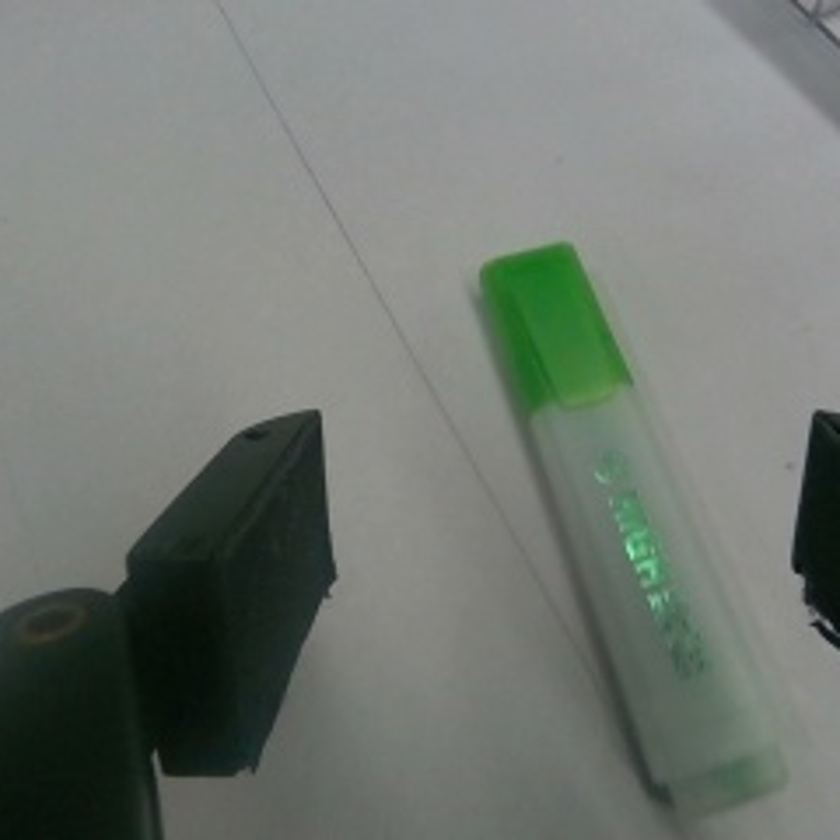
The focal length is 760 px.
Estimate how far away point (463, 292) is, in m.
0.19
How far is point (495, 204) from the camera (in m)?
0.20
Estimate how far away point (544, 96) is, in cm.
21.3
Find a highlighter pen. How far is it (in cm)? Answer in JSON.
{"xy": [691, 673], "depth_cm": 13.8}
